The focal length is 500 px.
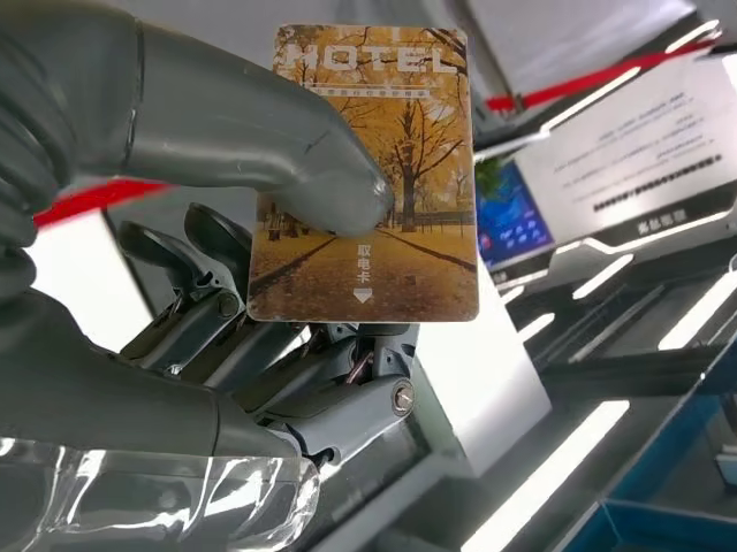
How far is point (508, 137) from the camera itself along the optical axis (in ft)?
4.351

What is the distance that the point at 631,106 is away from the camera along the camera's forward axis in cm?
594.2

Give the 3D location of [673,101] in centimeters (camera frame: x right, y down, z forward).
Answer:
(360.6, -206.6, 580.6)

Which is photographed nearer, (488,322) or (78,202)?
(78,202)

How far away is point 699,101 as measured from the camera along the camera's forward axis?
18.732 ft

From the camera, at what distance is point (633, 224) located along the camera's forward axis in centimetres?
631.8

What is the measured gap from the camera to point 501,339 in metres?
3.695

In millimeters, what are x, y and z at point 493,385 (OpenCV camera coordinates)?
(909, 800, 3581)

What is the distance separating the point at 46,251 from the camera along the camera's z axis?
290.4 cm

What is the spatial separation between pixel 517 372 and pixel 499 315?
450mm

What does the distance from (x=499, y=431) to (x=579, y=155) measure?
4.118 metres

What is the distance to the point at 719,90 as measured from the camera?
556.4 centimetres

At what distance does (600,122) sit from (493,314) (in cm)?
373.0

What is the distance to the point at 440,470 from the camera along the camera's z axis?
357.1 centimetres

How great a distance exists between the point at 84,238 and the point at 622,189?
598.3 centimetres
